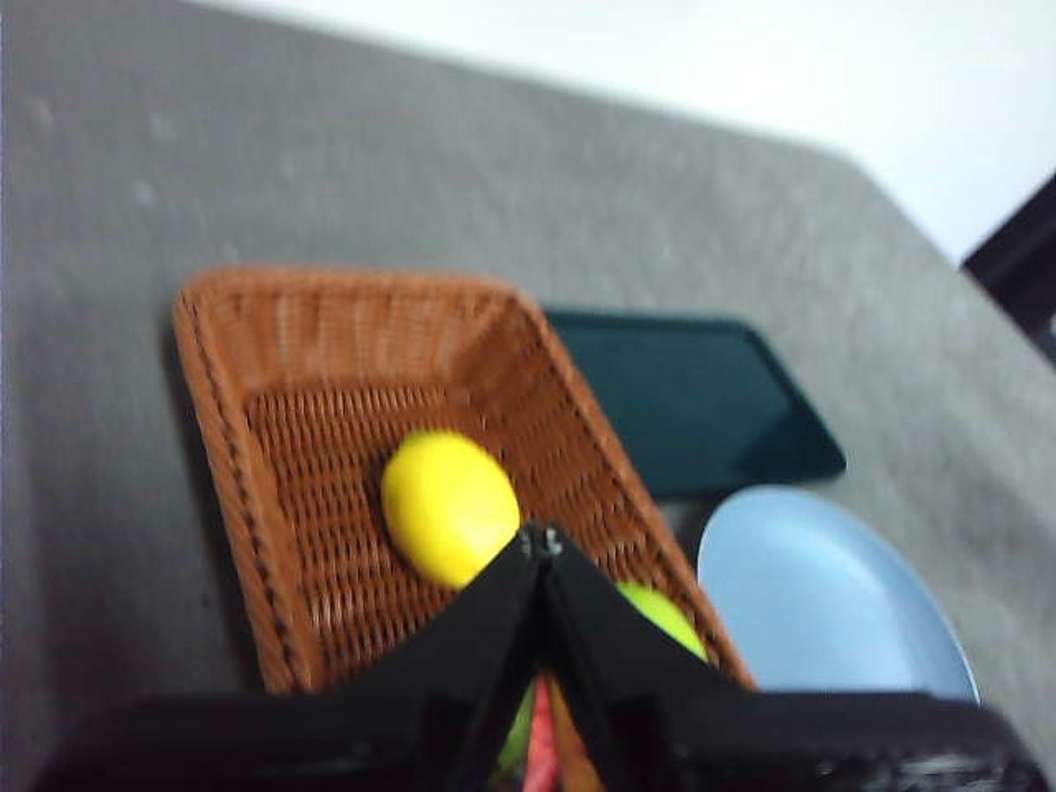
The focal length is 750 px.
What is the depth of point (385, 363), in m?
0.42
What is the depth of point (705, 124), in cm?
94.5
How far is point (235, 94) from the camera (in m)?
0.55
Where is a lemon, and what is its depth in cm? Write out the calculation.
Location: (449, 502)
Endpoints: (399, 548), (490, 457)
Size in the image = √((490 − 399)² + (548 − 457)²) = 129 px
Physical size ≈ 5.7 cm
Distance = focal length × physical size / size in the image = 750 × 5.7 / 129 = 33.1 cm
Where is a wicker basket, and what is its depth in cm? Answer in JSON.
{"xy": [314, 367], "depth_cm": 39.7}
